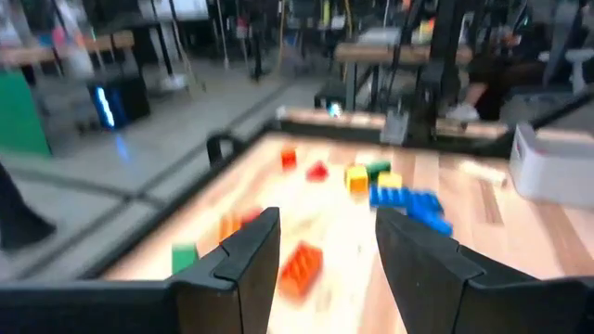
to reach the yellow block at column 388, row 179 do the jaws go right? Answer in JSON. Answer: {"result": true}
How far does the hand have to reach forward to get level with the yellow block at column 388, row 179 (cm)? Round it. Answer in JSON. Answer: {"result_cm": 39}
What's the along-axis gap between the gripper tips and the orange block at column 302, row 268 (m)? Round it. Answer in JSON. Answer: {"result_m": 0.20}
